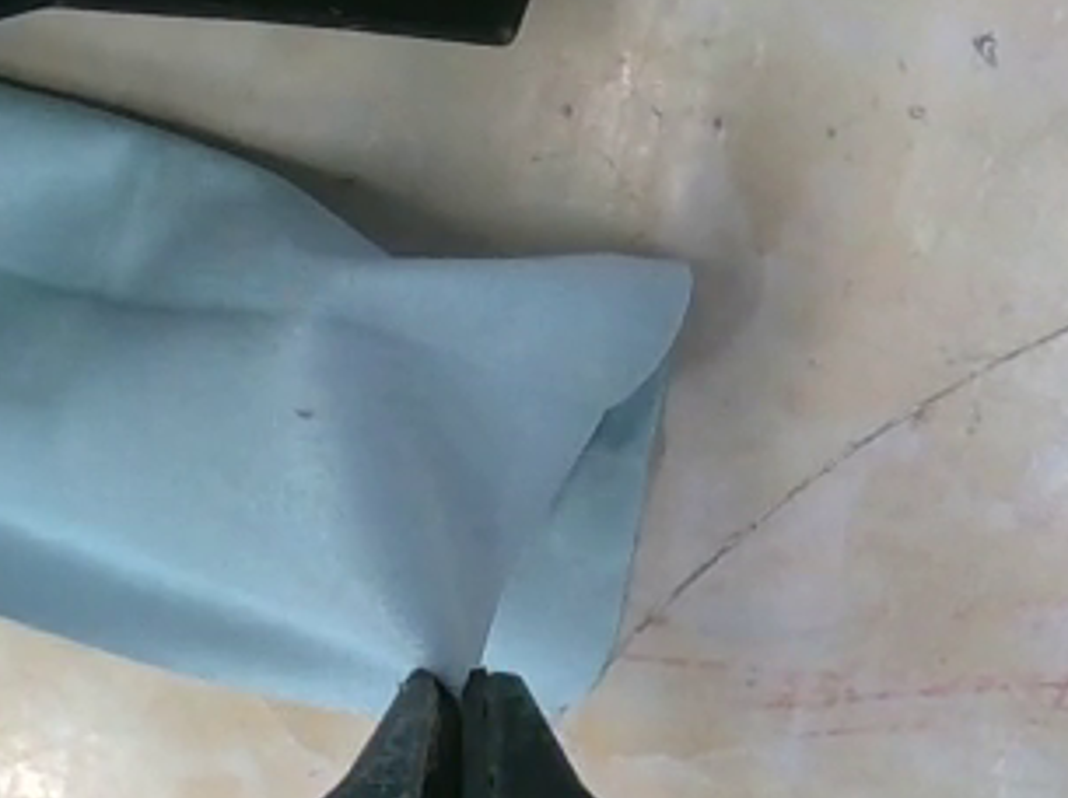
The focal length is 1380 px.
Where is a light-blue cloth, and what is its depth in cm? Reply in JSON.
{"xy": [43, 365], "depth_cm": 15.9}
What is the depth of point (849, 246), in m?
0.15
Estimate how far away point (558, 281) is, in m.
0.15
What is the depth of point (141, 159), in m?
0.16
